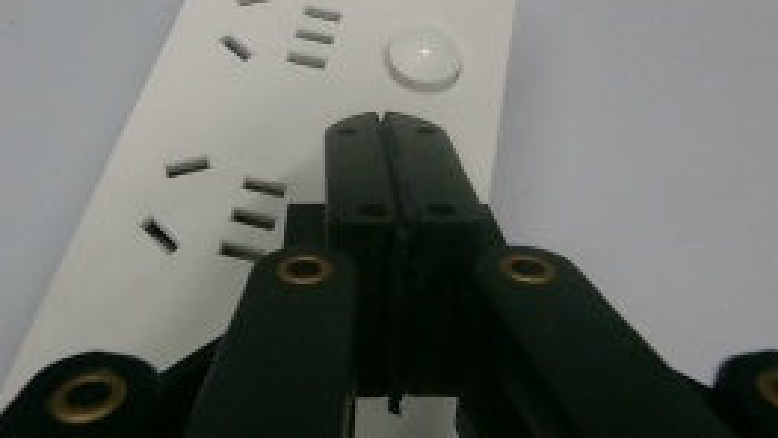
Q: the depth at the round white button seen at (424,54)?
A: 0.132 m.
Q: Would you mind estimating how wide the round white button seen at (424,54) is?
A: 0.015 m.
